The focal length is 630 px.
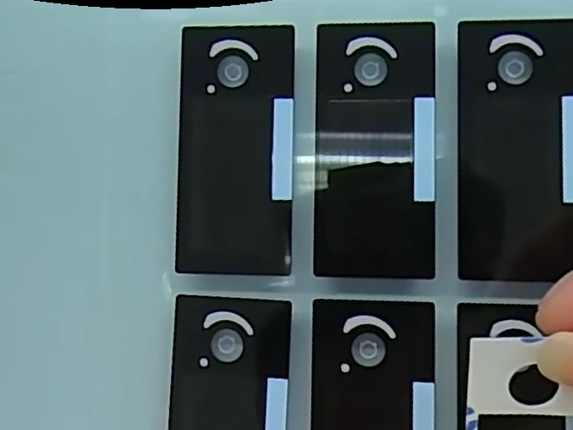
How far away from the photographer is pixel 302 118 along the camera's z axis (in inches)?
5.92

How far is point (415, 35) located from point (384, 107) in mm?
18

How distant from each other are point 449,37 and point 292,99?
39 millimetres

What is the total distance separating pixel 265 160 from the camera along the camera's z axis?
0.493 ft

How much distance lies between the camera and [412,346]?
0.475 feet

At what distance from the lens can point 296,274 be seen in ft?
0.48

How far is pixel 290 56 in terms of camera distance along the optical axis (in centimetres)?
15.2

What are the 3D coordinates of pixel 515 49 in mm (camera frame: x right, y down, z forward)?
(53, -38, 148)

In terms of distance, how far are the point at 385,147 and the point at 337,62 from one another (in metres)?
0.02

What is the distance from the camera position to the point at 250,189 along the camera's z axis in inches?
5.92

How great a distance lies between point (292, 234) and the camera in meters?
0.15

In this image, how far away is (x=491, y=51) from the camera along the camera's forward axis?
14.8 cm

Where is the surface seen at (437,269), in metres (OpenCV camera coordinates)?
(0.034, 0.012, 0.146)

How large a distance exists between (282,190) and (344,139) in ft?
0.06

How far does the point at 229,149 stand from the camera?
152 millimetres

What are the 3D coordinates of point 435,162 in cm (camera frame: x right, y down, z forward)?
(3.4, -1.2, 14.7)

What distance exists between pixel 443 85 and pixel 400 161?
0.02 metres

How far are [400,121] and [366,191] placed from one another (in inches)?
0.72
